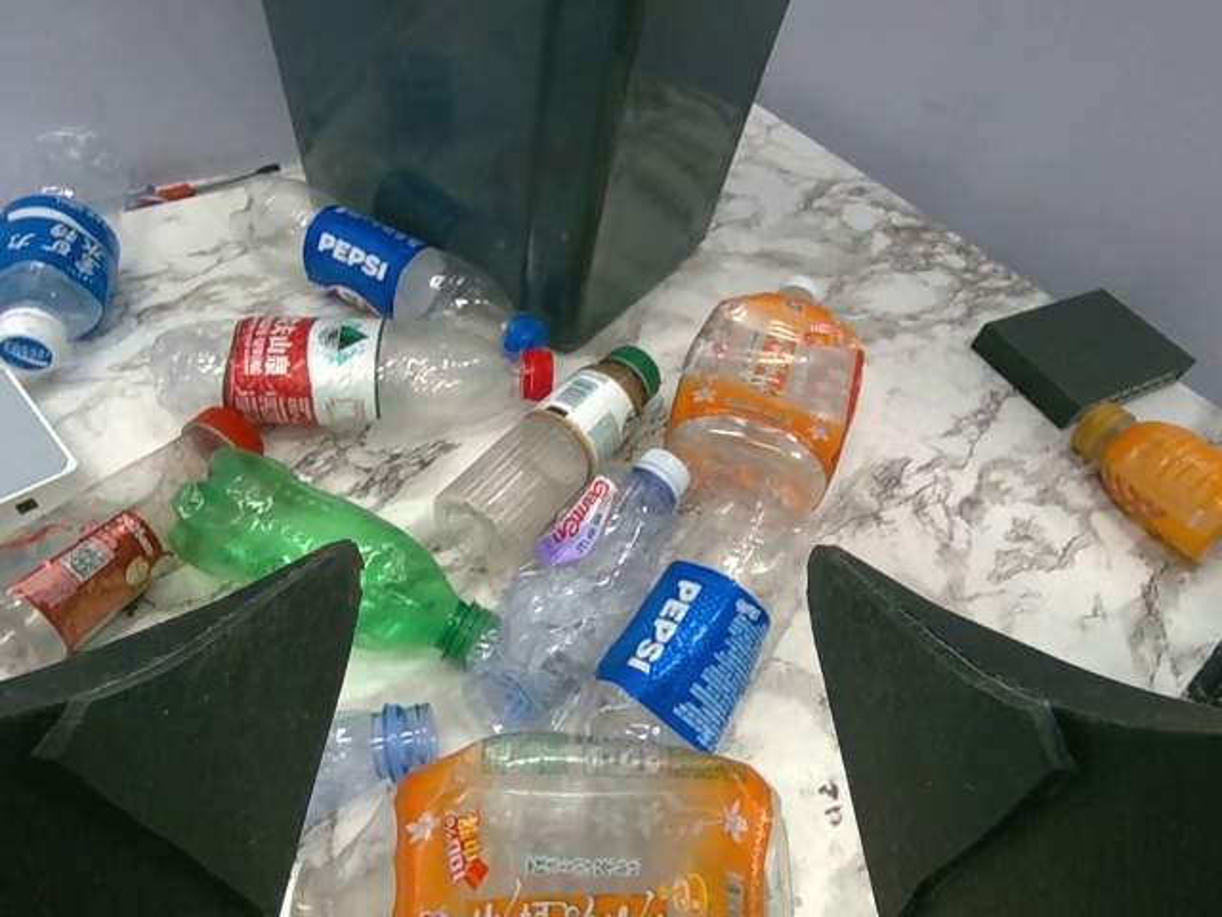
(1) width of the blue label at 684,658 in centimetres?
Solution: 6.2
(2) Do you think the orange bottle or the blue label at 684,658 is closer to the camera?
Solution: blue label
